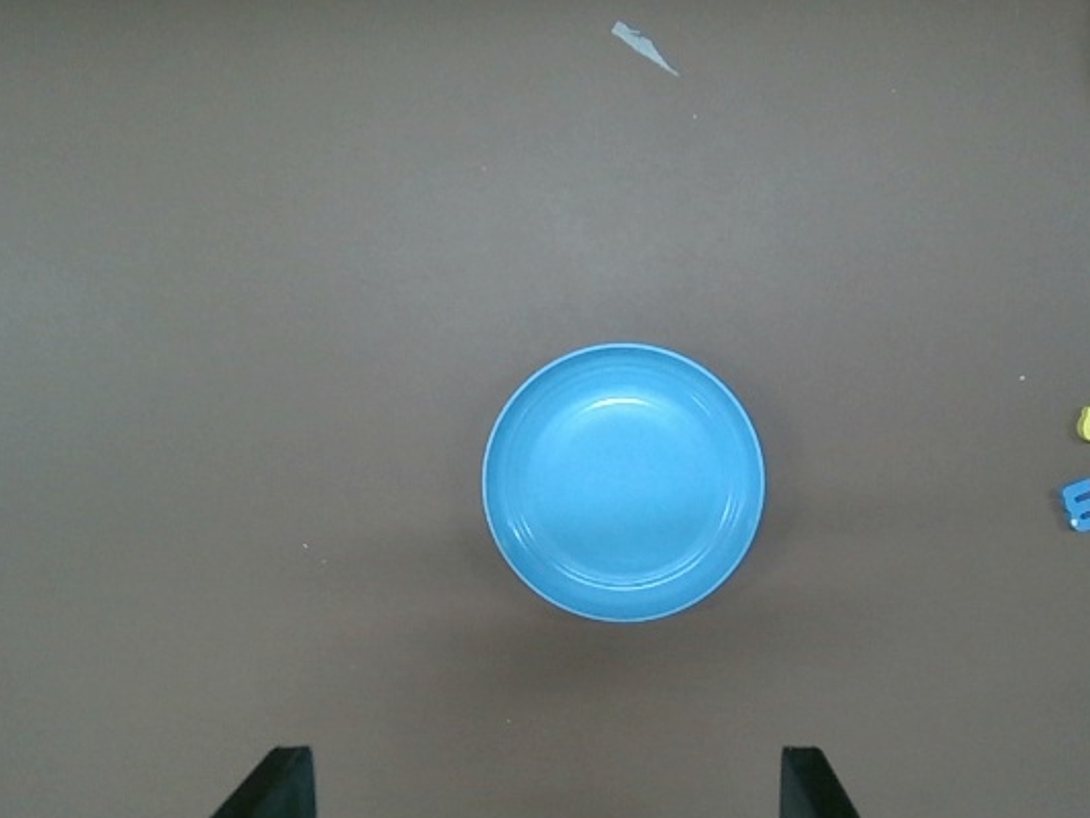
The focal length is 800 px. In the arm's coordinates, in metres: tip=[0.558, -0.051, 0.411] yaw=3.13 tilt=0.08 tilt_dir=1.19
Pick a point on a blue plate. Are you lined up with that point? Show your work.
Blue plate: pixel (622, 457)
Going straight down, the gripper lands at: (601, 460)
Offset right in the picture ≈ 0.015 m
Offset up in the picture ≈ 0.002 m
Picture right, in the arm's axes = (cos(yaw), sin(yaw)) = (cos(3.13), sin(3.13)) = (-1.000, 0.012)
Picture up, in the arm's axes = (-sin(yaw), cos(yaw)) = (-0.012, -1.000)
Move = offset right × picture right + offset up × picture up = 0.015 × (-1.000, 0.012) + 0.002 × (-0.012, -1.000) = (-0.015, -0.002) m
Target = tip + move = (0.558, -0.051) + (-0.015, -0.002) = (0.543, -0.053) m
Distance to move = √((-0.015)² + (-0.002)²) = 0.015 m
Lined up (within 0.02 m)? 0.015 < 0.02, so yes
